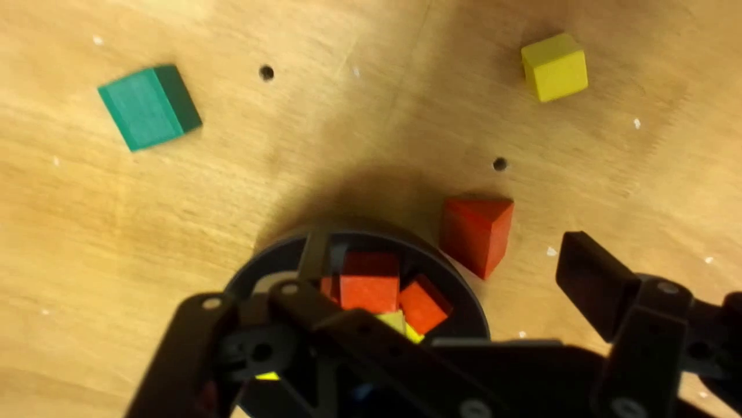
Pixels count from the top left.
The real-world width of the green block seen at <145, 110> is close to 45 mm.
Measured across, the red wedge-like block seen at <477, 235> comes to 44 mm.
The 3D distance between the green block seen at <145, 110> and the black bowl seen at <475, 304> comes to 226 mm.
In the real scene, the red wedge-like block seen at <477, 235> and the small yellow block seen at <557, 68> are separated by 104 mm, point to point.
